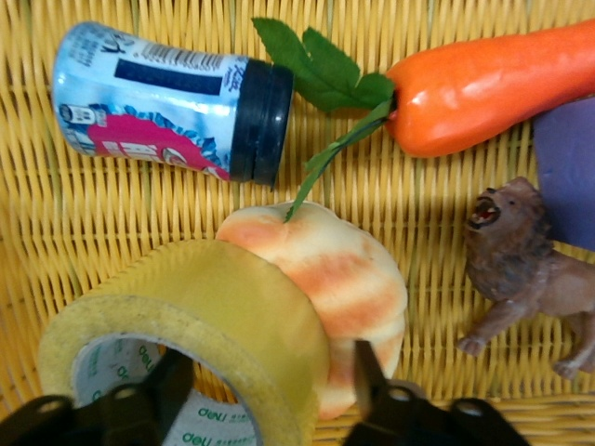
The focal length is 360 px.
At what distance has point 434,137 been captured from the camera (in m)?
0.14

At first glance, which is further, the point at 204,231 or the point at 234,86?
the point at 204,231

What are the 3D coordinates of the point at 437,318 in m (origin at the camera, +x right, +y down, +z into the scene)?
(0.071, 0.049, 0.186)

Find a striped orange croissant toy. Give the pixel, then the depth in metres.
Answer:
(344, 280), 0.145 metres

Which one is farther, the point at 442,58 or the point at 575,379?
the point at 575,379

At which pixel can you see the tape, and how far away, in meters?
(215, 297), 0.122 meters

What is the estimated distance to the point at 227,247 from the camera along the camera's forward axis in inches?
5.87

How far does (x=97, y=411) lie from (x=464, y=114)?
15.9 centimetres

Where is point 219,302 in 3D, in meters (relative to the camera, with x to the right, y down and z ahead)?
(-0.027, 0.026, 0.121)

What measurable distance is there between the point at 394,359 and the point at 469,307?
2.04 inches

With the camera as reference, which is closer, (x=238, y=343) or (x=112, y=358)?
(x=238, y=343)

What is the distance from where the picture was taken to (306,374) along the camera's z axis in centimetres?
12.9

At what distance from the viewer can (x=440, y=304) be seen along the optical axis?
7.27 inches

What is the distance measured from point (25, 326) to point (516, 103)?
0.822ft

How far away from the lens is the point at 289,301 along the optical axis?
13.7cm

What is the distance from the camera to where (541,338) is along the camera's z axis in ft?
0.61

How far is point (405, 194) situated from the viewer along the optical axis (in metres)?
0.17

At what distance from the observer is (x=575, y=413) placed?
18.6 cm

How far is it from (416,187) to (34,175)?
18.5cm
